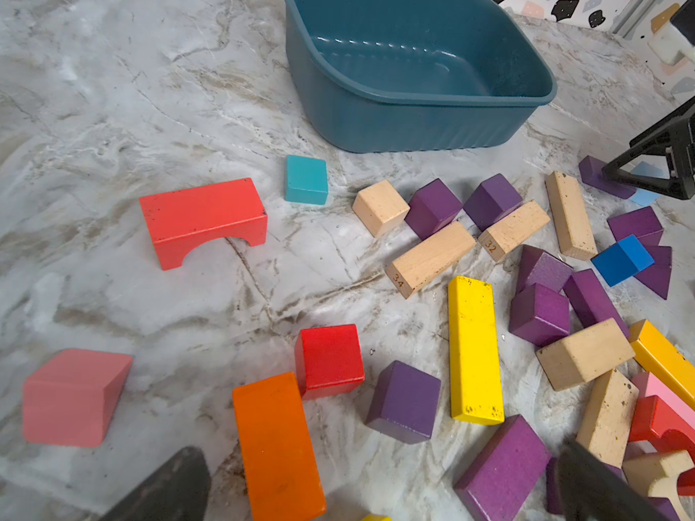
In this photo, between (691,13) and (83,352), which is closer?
(83,352)

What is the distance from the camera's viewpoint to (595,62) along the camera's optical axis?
1.728ft

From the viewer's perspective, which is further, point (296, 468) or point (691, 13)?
point (691, 13)

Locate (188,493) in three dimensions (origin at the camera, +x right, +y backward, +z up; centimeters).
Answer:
(-3.7, -8.7, -5.2)

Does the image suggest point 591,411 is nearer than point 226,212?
No

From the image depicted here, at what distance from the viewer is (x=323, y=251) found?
0.24 meters

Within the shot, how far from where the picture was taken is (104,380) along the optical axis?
0.547ft

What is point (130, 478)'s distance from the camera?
162mm

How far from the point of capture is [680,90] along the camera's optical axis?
54.9 cm

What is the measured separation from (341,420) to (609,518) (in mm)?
142

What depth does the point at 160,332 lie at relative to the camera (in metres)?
0.19

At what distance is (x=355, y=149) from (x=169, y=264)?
0.15 metres

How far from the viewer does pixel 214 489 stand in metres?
0.17

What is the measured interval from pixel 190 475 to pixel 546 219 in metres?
0.30

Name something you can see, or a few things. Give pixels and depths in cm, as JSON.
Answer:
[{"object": "orange bar", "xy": [276, 452], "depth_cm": 15.6}, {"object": "yellow bar", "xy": [474, 347], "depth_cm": 21.5}, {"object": "teal storage bin", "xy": [402, 124], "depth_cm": 26.0}]

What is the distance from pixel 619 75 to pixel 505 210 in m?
0.49

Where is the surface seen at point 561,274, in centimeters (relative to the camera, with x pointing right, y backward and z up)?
(16.8, -25.5, -1.0)

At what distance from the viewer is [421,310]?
0.23 m
